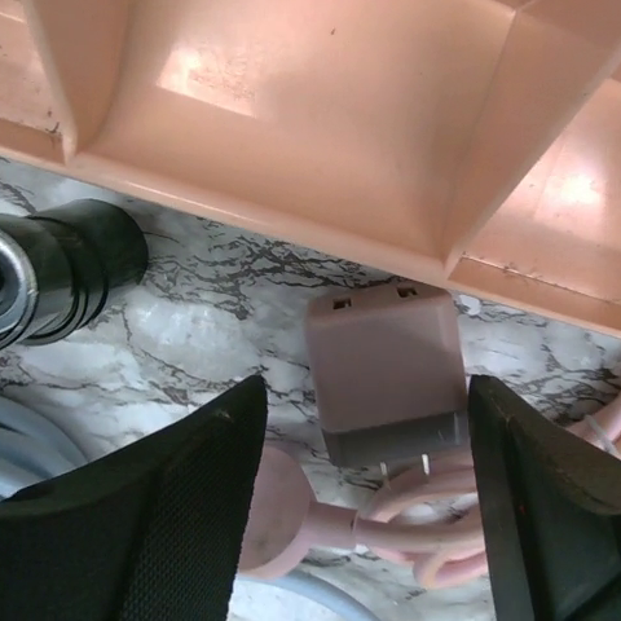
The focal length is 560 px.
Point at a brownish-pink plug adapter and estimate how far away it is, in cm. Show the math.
Location: (383, 343)
Opposite edges: (376, 286), (398, 460)
Span in the image = √((398 - 376)² + (460 - 286)²) = 175 px
Real span ≈ 4.8 cm
Depth = focal length × real span / span in the image = 560 × 4.8 / 175 = 15.4 cm
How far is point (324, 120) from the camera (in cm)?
12.7
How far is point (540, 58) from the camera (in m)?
0.097
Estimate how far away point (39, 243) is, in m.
0.097
